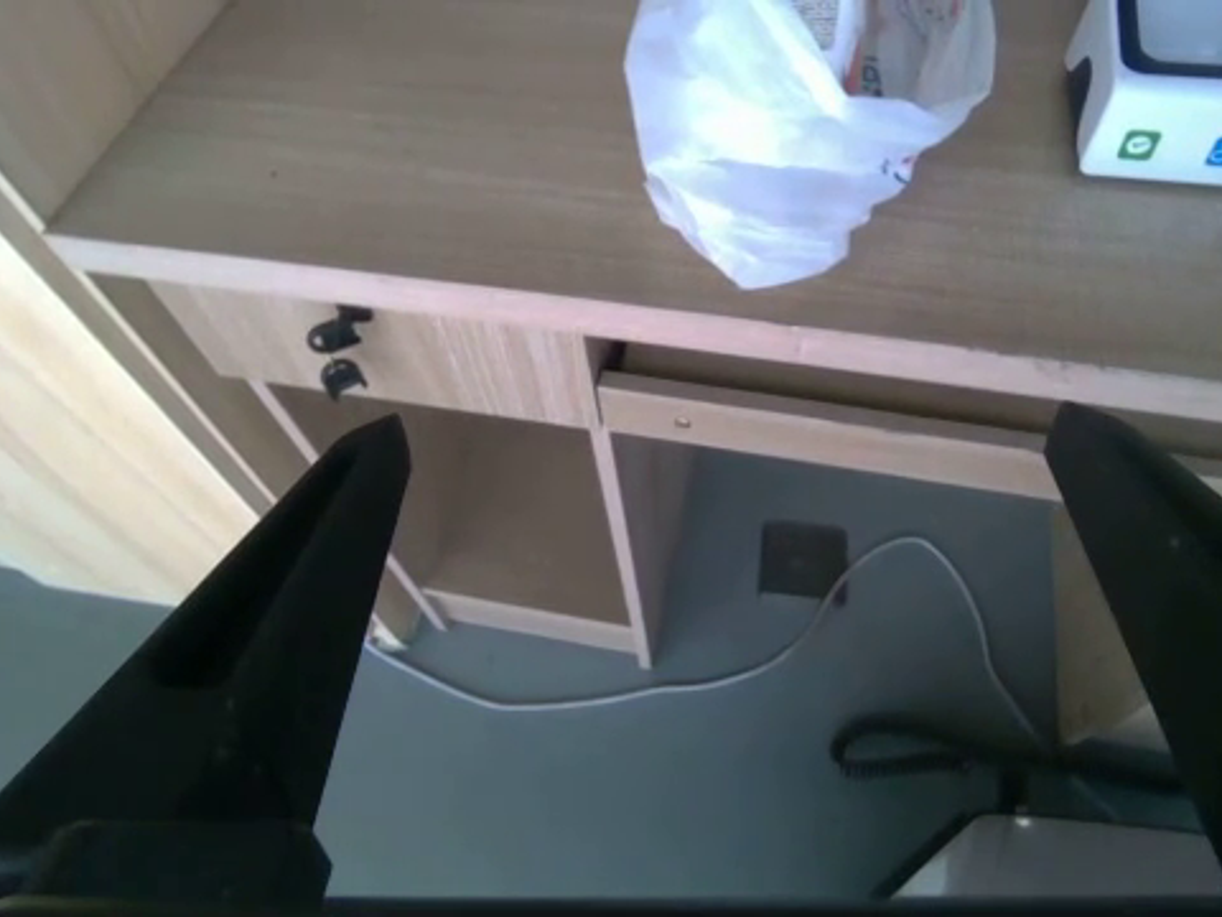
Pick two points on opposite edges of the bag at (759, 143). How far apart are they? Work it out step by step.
Physical size ≈ 14.2 cm
Edges: (640, 143), (935, 143)
Apparent size = 935 − 640 = 295 px
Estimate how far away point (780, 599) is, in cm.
110.1
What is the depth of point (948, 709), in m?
1.02
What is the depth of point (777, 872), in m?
0.94
